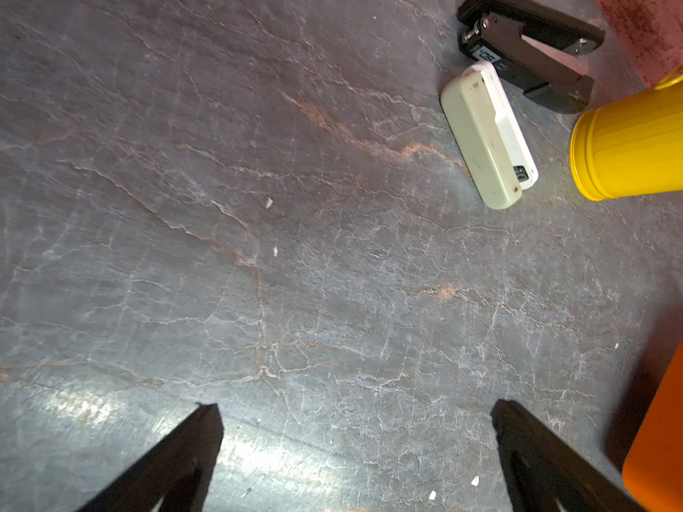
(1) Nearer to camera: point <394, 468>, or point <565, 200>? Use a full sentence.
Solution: In this photo, of point <394, 468> and point <565, 200>, the one closer to the camera is point <394, 468>.
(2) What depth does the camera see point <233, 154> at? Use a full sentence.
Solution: Seen from the camera, point <233, 154> lies at a depth of 18.0 centimeters.
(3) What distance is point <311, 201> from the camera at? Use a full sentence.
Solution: The estimated depth of point <311, 201> from the camera is 19.7 centimeters.
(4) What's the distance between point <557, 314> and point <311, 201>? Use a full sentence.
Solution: Taking depth into account, point <557, 314> and point <311, 201> are 28.2 centimeters apart.
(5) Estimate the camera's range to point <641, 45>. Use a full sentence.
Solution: The distance between the lens and point <641, 45> is 32.3 centimeters.
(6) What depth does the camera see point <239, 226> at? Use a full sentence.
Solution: Looking through the camera, point <239, 226> is about 18.2 centimeters away.
